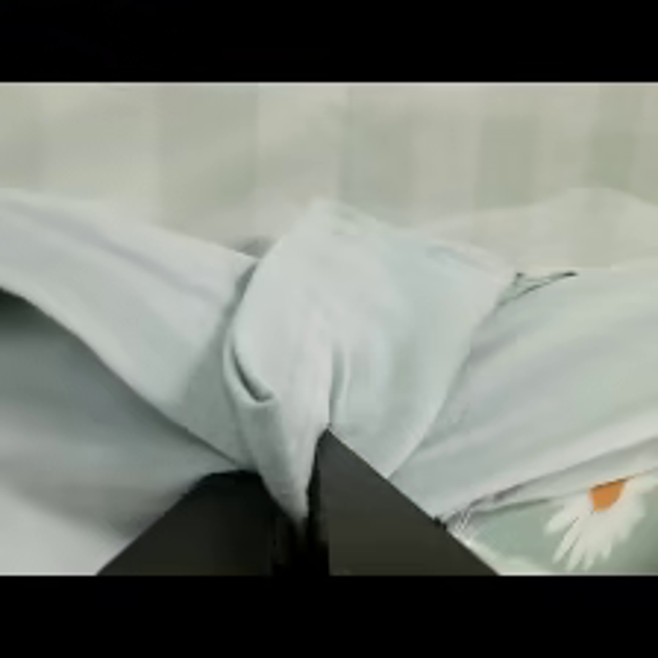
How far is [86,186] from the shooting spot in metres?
0.23

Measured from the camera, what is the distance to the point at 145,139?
0.798 ft

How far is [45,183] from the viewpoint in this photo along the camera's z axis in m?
0.23

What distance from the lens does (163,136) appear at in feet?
0.81

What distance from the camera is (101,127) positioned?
0.23 meters

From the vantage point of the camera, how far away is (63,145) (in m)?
0.23

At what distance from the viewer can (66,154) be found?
23.1 centimetres

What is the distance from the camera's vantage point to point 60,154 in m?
0.23

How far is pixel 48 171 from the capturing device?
22.9 cm
